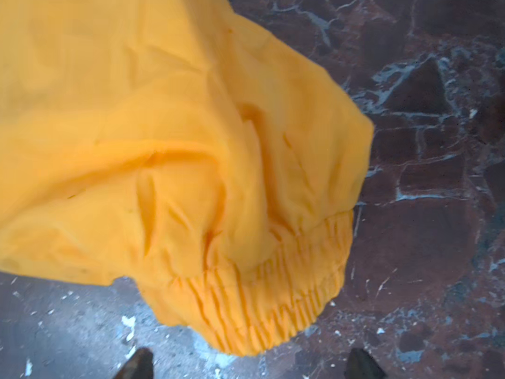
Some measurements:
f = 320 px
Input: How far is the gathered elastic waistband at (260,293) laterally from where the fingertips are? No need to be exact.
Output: right by 8 mm
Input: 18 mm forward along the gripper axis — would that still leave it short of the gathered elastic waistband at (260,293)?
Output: yep
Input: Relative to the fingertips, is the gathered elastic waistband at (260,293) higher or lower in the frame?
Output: higher
